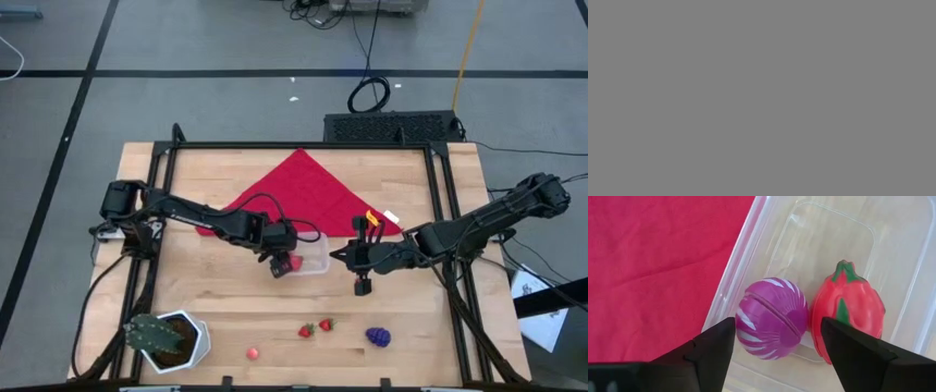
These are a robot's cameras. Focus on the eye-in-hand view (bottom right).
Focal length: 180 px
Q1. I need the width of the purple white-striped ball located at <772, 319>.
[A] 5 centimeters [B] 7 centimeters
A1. [A]

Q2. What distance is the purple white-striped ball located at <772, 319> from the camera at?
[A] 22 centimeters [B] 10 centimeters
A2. [B]

